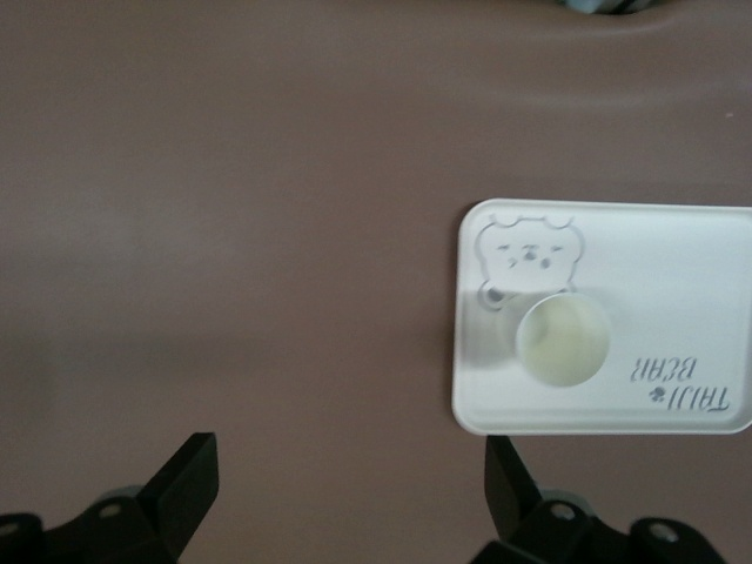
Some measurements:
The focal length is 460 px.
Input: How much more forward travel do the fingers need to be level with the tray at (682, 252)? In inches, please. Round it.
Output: 11 in or so.
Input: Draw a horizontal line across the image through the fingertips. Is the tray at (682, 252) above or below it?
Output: The tray at (682, 252) appears above the fingertips in the image.
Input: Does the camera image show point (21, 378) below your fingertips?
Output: No.
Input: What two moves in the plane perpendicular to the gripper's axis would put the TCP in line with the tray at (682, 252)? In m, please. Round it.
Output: You'd move 0.30 m right and 0.07 m up.
